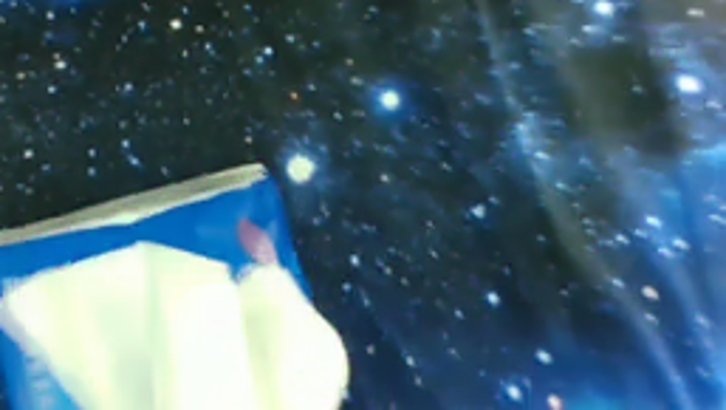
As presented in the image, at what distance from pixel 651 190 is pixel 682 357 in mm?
60

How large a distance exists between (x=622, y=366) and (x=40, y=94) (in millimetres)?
219

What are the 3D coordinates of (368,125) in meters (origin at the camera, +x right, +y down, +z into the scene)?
(0.002, -0.027, 0.429)

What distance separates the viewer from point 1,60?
0.405 meters

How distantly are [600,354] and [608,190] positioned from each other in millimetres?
57

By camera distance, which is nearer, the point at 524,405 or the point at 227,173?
the point at 227,173

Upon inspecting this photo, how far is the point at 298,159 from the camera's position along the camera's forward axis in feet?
1.396

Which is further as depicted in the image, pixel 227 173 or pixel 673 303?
pixel 673 303

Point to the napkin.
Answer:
(182, 357)

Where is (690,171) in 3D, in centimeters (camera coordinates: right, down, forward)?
(11.2, -1.2, 44.9)

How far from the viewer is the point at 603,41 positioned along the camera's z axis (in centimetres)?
43.7

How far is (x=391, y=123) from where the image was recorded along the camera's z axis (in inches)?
16.92

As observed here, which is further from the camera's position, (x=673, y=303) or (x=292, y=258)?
(x=673, y=303)

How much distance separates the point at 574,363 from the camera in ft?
1.478

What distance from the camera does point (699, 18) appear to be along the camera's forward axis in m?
0.442

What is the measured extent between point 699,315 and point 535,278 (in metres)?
0.060

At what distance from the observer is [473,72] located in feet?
1.409

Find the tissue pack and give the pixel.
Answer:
(88, 247)

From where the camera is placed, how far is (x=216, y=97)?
0.418 metres
